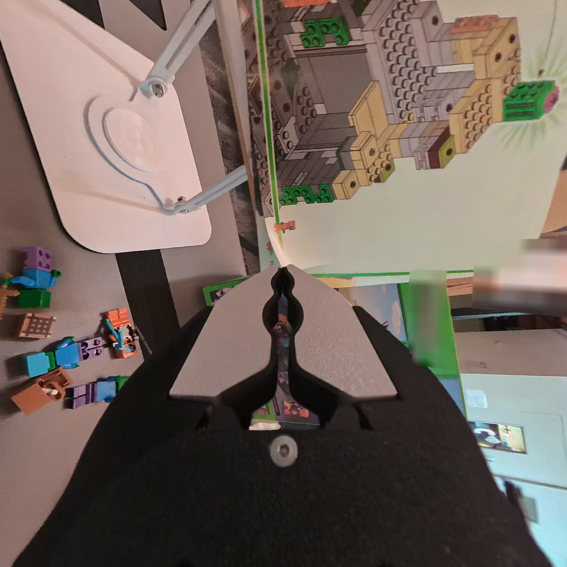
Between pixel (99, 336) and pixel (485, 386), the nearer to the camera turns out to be pixel (99, 336).
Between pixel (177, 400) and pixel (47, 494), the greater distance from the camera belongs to pixel (47, 494).
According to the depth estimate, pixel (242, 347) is 7.8 centimeters from the camera.
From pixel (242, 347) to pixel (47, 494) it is 21.7 centimeters.
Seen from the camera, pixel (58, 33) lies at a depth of 20.9 centimeters.
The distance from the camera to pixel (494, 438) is 371.1 centimeters.
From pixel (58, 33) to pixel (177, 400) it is 33.6 centimeters.
